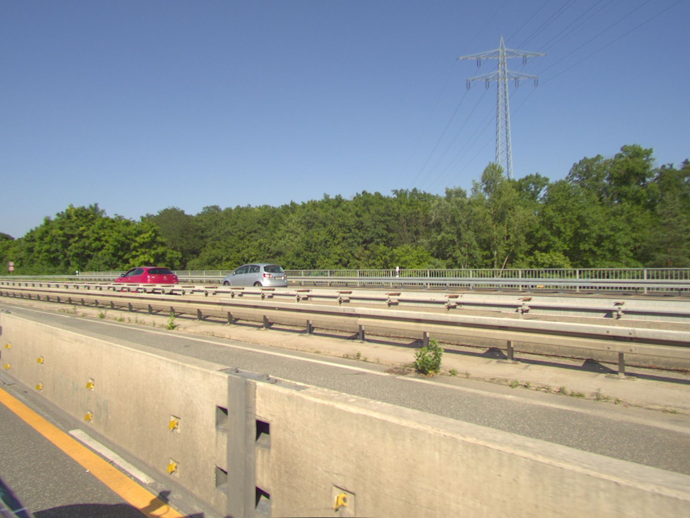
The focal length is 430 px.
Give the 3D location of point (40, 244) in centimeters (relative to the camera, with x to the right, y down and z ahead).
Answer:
(-4541, -200, 6216)

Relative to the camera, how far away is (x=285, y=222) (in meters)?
54.6

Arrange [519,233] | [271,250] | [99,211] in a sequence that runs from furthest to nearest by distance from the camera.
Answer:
[99,211] > [271,250] > [519,233]

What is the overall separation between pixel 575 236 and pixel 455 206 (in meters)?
15.0

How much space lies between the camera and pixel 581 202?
47072mm

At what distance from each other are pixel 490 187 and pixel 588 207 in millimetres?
10532

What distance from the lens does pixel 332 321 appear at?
7.82 m

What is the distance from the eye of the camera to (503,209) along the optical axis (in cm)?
4428

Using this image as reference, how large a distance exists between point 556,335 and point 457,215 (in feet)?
131

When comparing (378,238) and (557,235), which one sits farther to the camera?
(378,238)

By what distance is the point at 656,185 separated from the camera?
53.2 meters

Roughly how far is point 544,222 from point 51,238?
66.9 meters

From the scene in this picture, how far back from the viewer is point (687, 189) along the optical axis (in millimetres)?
52225

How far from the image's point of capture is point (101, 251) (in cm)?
5887

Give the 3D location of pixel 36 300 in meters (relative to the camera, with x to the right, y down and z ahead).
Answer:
(-15.42, 2.02, 20.85)

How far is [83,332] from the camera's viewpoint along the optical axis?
34.0 ft

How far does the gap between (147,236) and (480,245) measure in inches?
1652

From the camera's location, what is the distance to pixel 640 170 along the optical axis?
55064 millimetres

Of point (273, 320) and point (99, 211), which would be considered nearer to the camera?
point (273, 320)

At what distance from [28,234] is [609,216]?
86.0 metres

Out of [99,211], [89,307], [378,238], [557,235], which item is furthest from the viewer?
[99,211]

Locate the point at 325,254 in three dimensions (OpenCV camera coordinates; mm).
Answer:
(-2278, -558, 48658)

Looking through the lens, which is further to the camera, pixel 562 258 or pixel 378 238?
pixel 378 238
